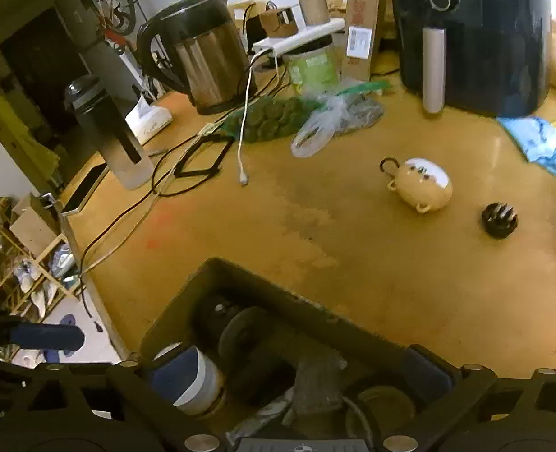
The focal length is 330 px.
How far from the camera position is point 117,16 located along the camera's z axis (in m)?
1.724

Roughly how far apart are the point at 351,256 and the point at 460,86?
0.343 meters

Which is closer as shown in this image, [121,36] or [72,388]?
[72,388]

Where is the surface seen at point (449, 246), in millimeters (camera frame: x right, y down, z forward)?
(176, 18, 317)

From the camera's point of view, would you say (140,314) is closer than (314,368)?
No

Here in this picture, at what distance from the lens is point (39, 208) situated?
1.448 m

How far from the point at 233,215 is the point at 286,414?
0.273 metres

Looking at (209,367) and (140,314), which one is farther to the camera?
(140,314)

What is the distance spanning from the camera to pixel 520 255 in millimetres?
281

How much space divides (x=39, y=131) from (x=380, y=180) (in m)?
3.990

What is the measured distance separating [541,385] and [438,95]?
1.489 feet

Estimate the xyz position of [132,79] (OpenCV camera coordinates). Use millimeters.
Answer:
(-1112, -1139, 2241)

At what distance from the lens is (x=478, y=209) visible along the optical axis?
1.108ft

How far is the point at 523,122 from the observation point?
0.395 m

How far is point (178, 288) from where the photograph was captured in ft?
1.291

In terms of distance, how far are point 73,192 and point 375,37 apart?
73.4 cm

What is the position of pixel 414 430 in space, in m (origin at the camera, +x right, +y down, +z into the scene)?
(0.027, 0.041, 0.055)

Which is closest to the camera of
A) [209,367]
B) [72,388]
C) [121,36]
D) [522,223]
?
[72,388]

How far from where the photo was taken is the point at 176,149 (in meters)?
0.654

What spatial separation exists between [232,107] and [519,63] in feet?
1.881

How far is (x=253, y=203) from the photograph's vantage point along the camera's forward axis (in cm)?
45.6

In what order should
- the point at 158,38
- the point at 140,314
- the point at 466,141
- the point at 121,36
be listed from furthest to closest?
the point at 121,36, the point at 158,38, the point at 466,141, the point at 140,314

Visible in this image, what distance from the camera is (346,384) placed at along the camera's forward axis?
0.246 metres
